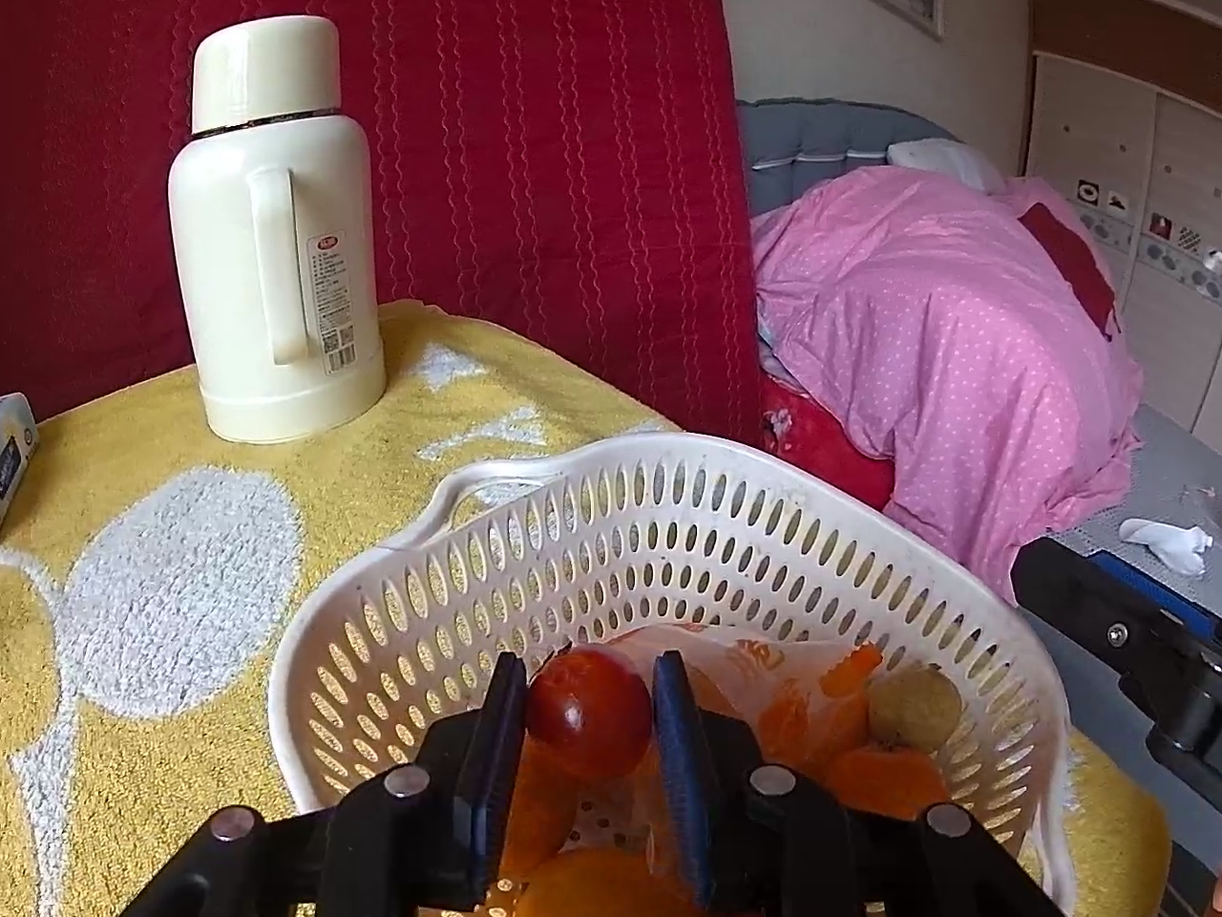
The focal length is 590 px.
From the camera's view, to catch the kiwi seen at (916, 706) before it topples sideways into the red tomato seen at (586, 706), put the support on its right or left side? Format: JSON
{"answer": "left"}

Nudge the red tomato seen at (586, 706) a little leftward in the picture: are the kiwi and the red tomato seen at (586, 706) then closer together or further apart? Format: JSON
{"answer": "further apart"}

